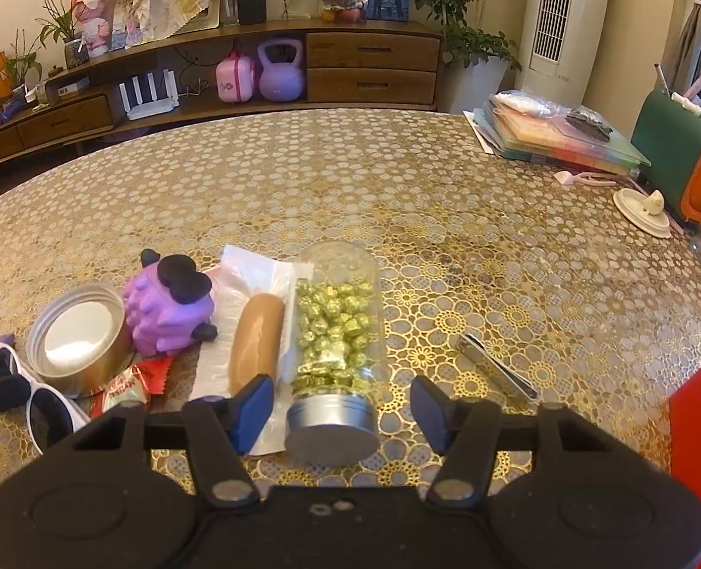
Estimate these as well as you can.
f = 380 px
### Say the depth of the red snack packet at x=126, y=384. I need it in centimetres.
~16.9 centimetres

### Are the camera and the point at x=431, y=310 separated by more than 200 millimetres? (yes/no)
yes

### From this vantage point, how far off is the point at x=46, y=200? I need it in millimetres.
~331 millimetres

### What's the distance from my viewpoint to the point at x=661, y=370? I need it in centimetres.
~20.0 centimetres

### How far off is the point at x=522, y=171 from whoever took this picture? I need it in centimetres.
~37.9 centimetres

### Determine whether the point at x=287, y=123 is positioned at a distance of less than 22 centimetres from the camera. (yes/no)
no

